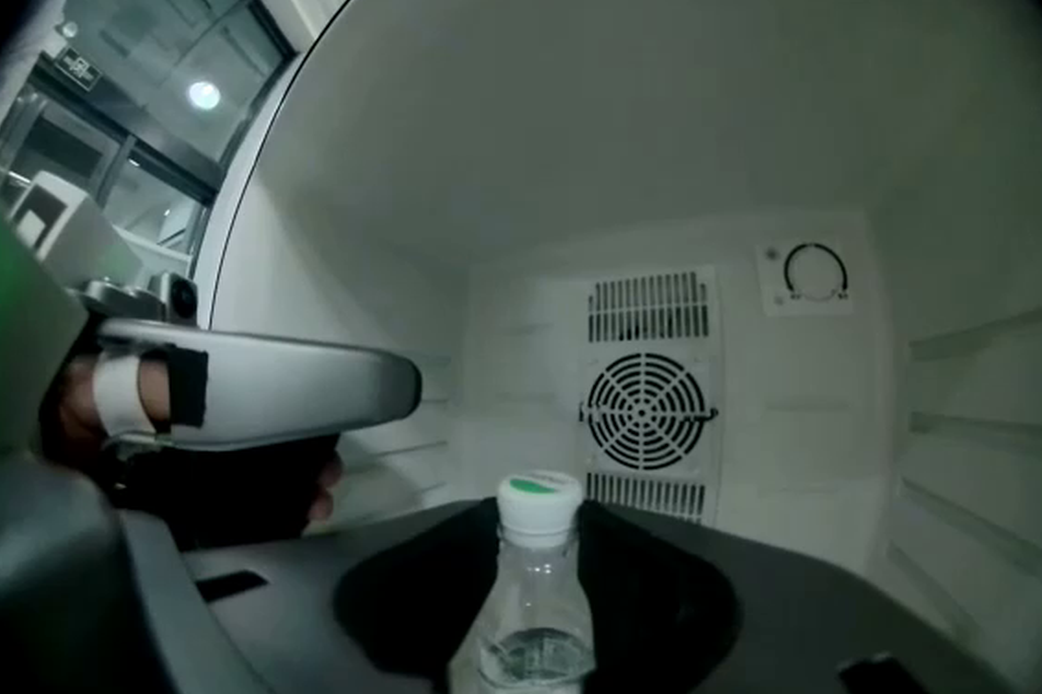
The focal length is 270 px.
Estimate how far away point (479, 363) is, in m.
0.262
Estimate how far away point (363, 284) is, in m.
0.182
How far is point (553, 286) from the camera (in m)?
0.231
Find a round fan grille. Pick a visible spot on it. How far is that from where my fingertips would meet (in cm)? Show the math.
Where the fingertips would meet: pixel (528, 493), depth ≈ 10.7 cm
Round fan grille: pixel (647, 413), depth ≈ 17.7 cm
Forward = object depth - fingertip depth = 17.7 - 10.7 = 7.0 cm
Right of the fingertips ≈ 7.5 cm
Down from the fingertips ≈ -2.0 cm
Straight-line distance = √(forward² + right² + down²) = √(7.0² + 7.5² + (-2.0)²) = 10.5 cm
